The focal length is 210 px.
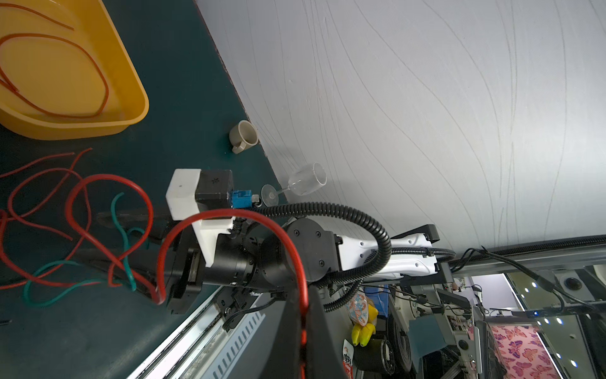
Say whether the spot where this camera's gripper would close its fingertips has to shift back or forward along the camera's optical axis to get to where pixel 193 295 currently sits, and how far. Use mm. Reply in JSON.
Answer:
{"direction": "forward", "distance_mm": 101}

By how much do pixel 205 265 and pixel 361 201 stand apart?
510mm

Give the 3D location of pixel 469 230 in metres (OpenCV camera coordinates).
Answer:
(0.430, 0.112, 0.530)

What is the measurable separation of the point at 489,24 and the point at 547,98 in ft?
0.574

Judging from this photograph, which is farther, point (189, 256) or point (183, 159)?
point (183, 159)

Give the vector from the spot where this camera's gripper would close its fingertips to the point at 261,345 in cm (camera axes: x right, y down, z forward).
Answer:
(-7.7, 27.1, 35.3)

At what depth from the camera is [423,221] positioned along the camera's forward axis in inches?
22.46

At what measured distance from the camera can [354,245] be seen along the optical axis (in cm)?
32.9

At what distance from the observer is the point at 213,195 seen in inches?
6.03

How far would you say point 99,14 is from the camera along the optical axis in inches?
13.41

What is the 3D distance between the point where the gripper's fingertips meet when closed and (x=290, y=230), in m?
0.116

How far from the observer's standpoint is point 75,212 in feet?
0.946

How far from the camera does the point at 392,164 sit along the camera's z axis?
564mm

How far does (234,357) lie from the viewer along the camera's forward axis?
15.58 inches

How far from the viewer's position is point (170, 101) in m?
0.458

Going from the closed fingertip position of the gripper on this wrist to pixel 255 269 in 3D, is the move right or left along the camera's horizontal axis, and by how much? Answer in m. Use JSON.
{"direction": "left", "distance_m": 0.048}

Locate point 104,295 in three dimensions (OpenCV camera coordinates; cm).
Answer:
(-26.2, 14.3, 28.6)

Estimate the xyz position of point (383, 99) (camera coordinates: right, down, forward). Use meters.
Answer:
(0.214, -0.196, 0.532)

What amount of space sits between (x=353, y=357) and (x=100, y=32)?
999 mm

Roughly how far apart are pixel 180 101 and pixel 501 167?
73.2cm

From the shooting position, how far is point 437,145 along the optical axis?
1.670 feet

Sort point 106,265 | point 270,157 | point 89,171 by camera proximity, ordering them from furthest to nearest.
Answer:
point 270,157 → point 89,171 → point 106,265

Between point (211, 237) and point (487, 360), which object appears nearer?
point (211, 237)

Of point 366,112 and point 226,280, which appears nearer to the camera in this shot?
point 226,280

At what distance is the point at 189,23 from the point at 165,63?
186 mm

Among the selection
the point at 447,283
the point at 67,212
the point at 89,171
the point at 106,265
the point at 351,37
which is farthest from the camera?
the point at 351,37

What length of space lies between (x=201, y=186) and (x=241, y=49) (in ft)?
2.130
